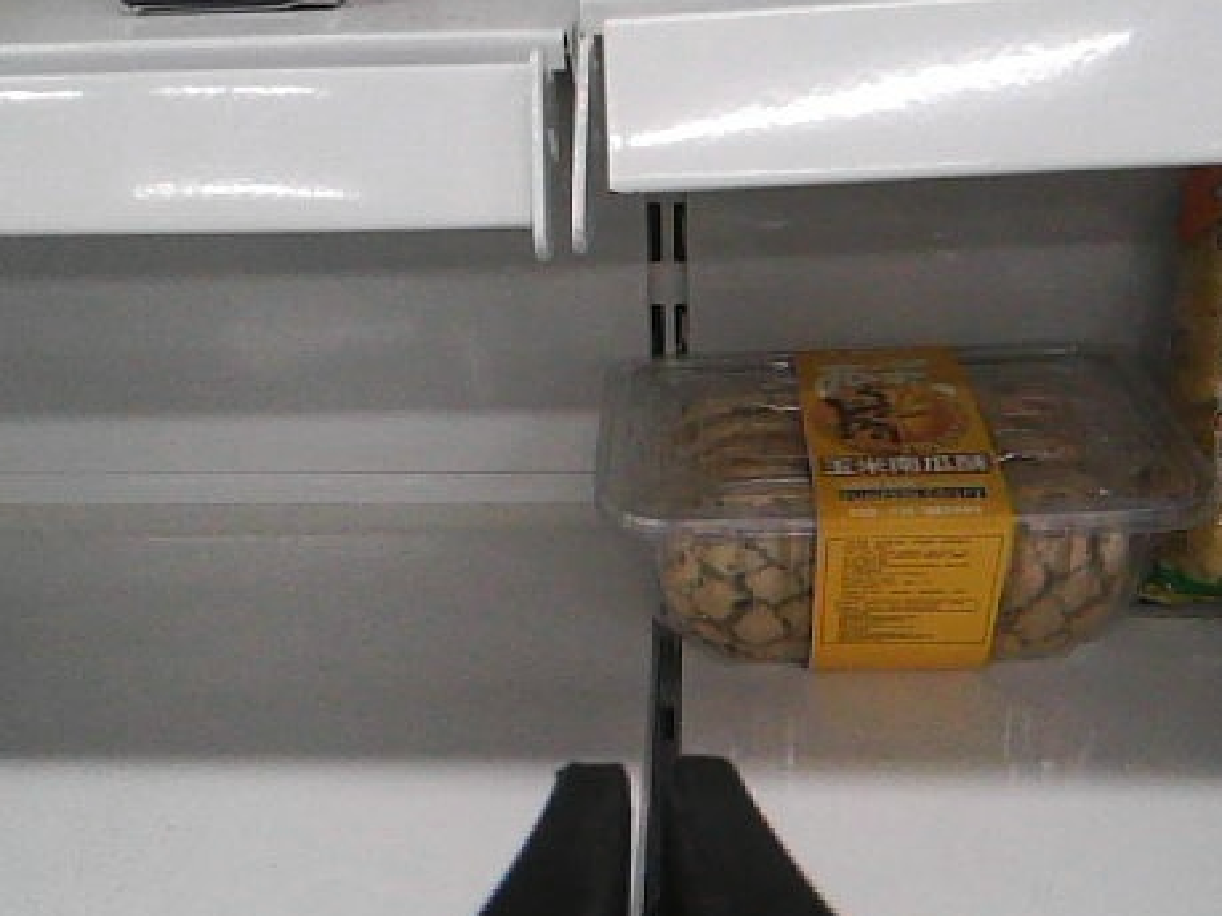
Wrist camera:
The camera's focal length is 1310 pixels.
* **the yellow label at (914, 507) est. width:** 7.0 cm
